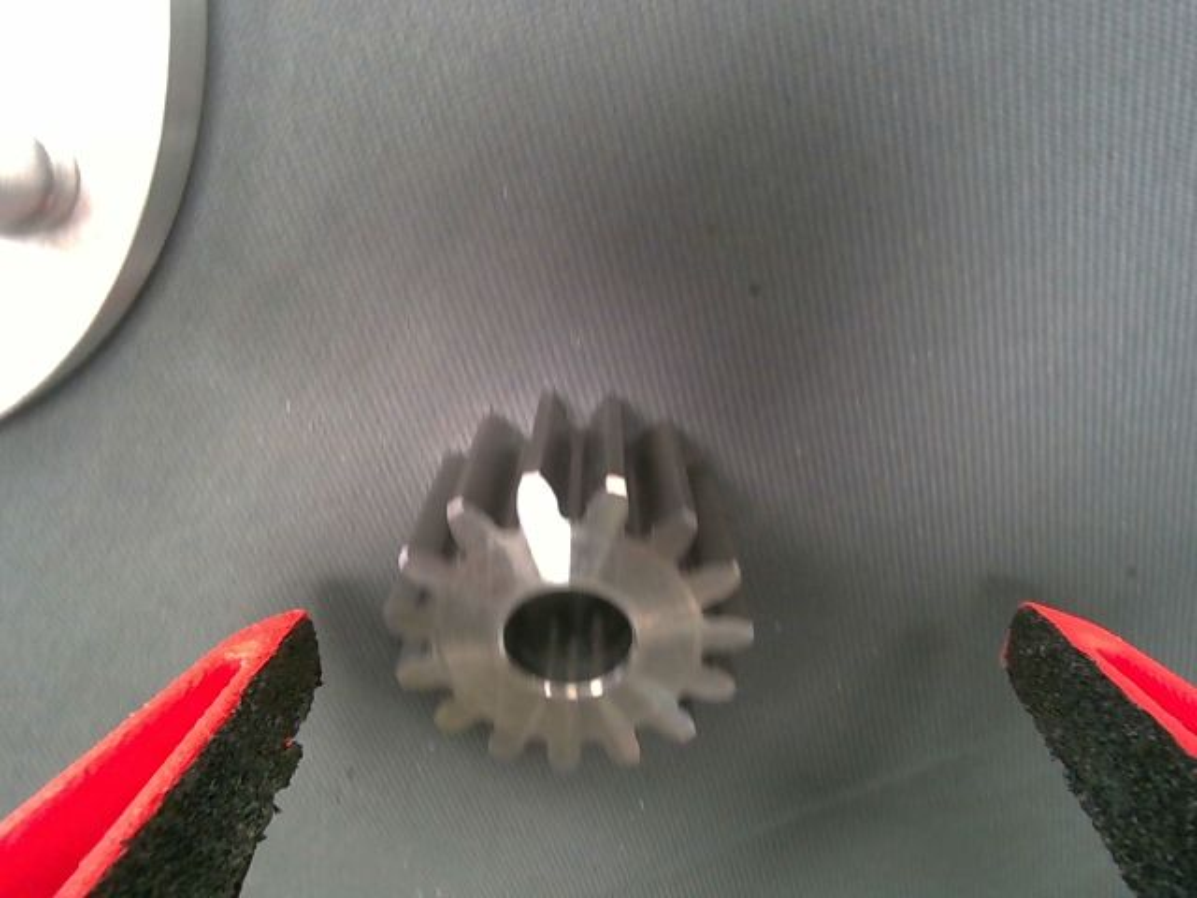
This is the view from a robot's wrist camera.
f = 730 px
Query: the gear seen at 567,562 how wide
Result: about 1.6 in
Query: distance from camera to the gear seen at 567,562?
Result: about 3.1 in
